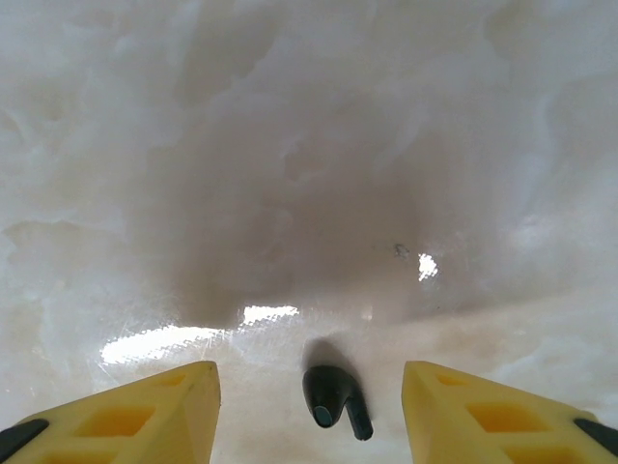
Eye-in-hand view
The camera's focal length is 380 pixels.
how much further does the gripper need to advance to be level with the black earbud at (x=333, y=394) 6mm ahead.
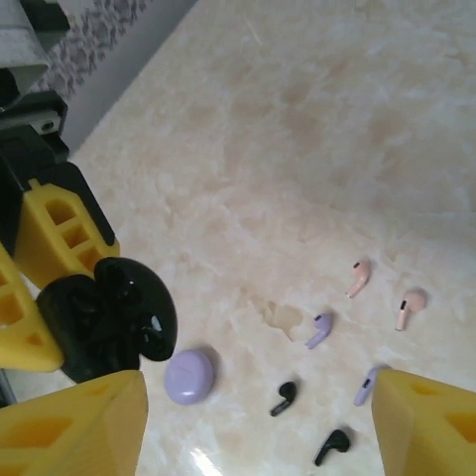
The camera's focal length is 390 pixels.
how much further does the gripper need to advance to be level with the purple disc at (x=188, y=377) 193mm ahead.
